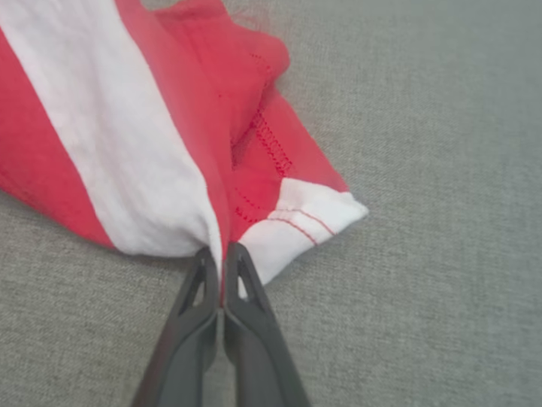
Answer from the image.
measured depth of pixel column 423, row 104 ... 16 cm
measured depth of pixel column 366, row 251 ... 13 cm
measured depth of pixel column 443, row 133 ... 15 cm
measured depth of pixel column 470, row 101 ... 16 cm
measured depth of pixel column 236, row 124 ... 12 cm
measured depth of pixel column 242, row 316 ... 8 cm
